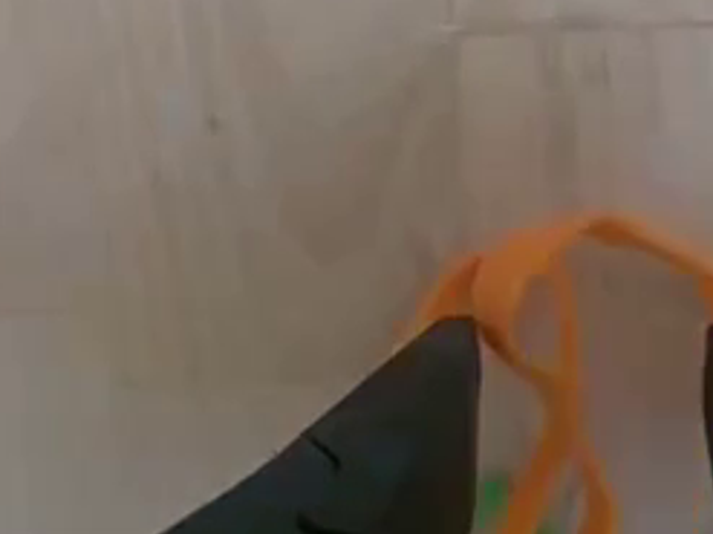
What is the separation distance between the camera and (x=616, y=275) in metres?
0.118

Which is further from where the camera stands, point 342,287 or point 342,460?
point 342,287

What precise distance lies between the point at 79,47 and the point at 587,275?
7.0 centimetres

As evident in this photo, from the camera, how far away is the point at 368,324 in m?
0.123

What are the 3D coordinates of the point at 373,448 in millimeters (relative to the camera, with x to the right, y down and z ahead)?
(2, 14, 73)

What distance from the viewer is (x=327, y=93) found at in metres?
0.119

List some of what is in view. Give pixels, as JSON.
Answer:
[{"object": "orange rubber band", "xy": [567, 298]}]

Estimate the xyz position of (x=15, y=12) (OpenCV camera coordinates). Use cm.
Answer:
(-4.2, -3.2, 12.3)

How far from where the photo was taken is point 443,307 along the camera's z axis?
0.121m

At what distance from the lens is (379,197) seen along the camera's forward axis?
0.395 ft

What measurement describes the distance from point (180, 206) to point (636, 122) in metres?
0.059

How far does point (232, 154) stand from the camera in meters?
0.122

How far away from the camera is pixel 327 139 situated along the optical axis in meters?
0.120

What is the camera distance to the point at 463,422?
0.086 metres

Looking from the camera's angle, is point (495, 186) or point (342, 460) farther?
point (495, 186)

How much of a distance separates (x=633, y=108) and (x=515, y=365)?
36 mm

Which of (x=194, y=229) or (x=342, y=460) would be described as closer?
(x=342, y=460)

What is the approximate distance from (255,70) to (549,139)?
0.125 feet
